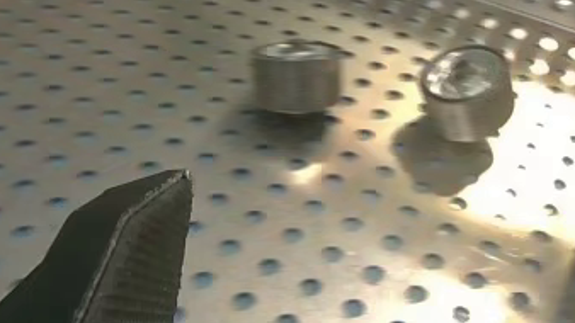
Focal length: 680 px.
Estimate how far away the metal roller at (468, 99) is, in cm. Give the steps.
Real span: about 3.7 cm
Endpoints: (459, 49), (477, 140)
Apparent span = sqrt((477 - 459)^2 + (140 - 49)^2) = 93 px
Distance = focal length * real span / apparent span = 680 * 3.7 / 93 = 27.1 cm
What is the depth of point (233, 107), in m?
0.270
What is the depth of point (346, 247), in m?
0.221
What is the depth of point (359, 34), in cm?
31.4
